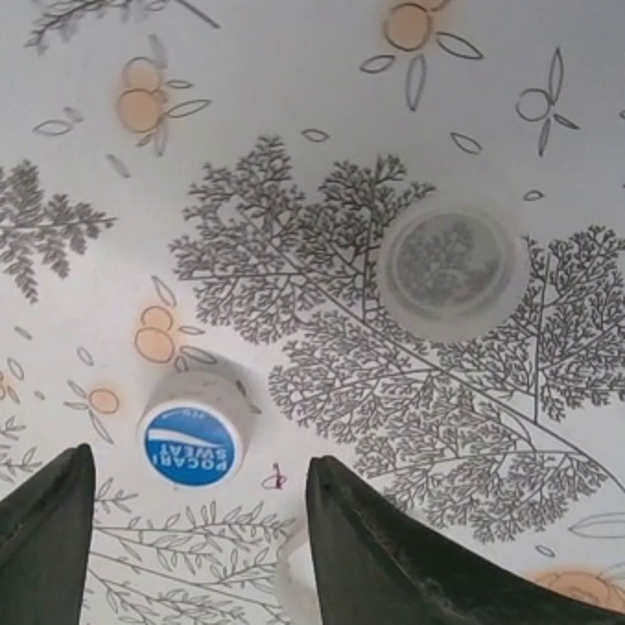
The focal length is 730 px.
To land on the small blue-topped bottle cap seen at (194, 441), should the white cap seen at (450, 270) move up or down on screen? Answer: down
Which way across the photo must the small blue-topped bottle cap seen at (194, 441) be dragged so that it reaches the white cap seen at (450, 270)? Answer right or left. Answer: right
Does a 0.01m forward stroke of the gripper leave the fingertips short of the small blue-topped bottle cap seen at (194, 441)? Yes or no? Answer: yes
